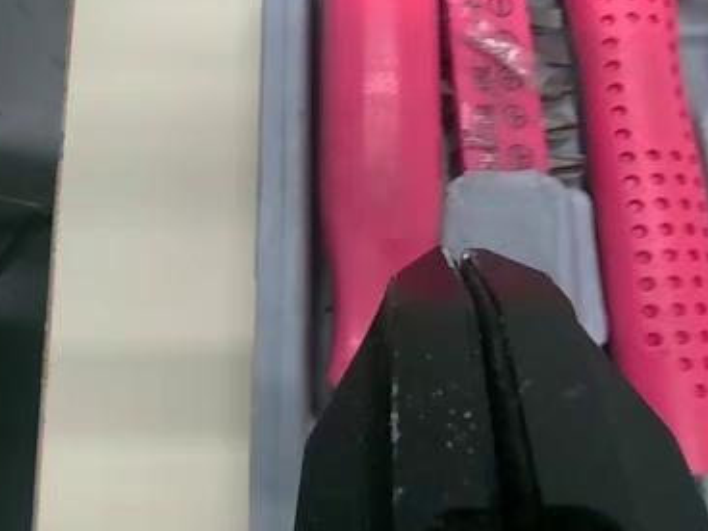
Operator: Along the viewing direction, how far away is point (299, 237)? No need to be exact. Tell me briefly.
Robot: 130 mm or so.
Operator: Please estimate how far the case at (283, 227) lies from point (560, 308). No need to be exact. Tell me briefly.
Robot: About 65 mm, straight-line.
Operator: how far between point (551, 39) and point (299, 237)
No need to be exact. Tell me briefly.
Robot: roughly 63 mm
Operator: Judge whether the case at (283, 227) lies more than 100 mm away from the camera. Return a boolean.
Robot: True
Operator: Estimate the camera's range to point (560, 308). No need to be exact. Tell me briefly.
Robot: About 75 mm.
